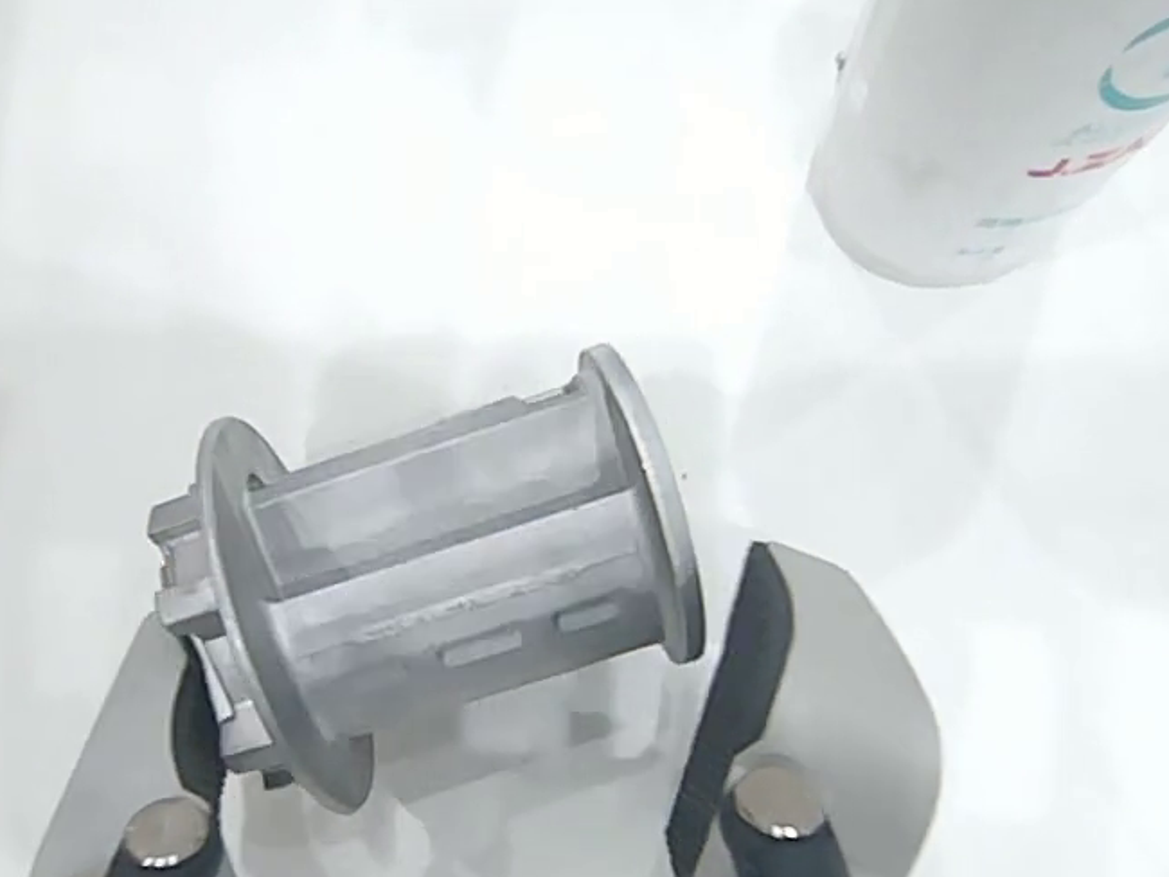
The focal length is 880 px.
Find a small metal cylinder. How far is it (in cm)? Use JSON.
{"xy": [509, 545], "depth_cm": 11.1}
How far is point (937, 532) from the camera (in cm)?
14.0
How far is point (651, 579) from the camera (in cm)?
11.2
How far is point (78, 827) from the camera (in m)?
0.09
